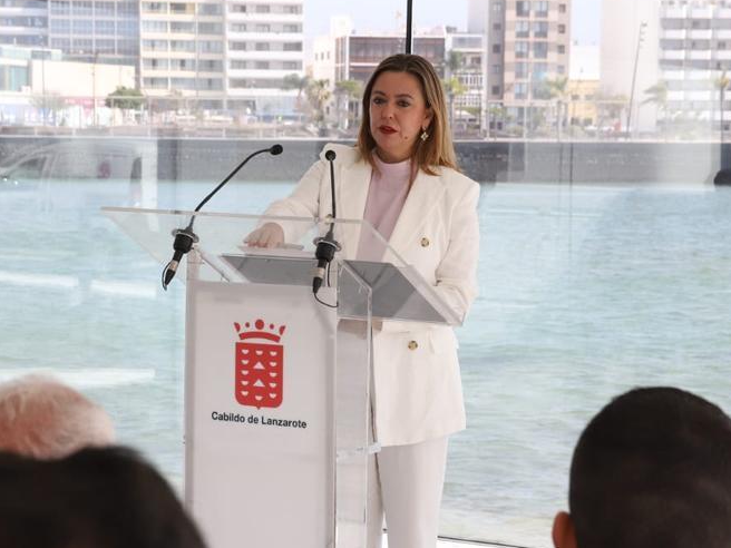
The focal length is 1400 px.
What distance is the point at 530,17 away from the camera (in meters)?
5.94

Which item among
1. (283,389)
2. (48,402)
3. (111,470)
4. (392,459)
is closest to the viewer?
(111,470)

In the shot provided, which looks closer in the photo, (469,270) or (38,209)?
(469,270)

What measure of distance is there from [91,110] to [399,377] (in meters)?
3.36

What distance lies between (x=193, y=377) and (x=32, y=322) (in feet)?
13.5

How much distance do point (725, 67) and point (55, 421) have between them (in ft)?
14.8

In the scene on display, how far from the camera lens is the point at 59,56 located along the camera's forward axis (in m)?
6.50

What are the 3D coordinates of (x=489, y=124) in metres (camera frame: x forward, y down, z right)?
(6.15, -0.65, 0.54)

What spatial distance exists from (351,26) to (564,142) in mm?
1045

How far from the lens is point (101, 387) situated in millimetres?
7066

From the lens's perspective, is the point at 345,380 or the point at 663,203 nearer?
the point at 345,380

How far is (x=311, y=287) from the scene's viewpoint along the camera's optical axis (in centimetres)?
310

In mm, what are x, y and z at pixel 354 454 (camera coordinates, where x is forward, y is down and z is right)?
(3157, 407, -24)

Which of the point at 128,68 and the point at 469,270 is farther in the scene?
the point at 128,68

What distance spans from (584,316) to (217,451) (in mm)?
3608

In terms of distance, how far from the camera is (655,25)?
5817 mm

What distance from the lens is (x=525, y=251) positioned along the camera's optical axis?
6.34 metres

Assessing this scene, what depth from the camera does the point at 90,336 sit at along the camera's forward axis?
703 cm

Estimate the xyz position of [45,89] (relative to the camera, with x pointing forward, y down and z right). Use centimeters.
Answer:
(654, -87, -151)

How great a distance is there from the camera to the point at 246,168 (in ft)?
21.4

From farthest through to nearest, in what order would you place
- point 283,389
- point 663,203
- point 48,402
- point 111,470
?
point 663,203
point 283,389
point 48,402
point 111,470

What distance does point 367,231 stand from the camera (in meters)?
3.62

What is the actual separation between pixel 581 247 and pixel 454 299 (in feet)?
9.58
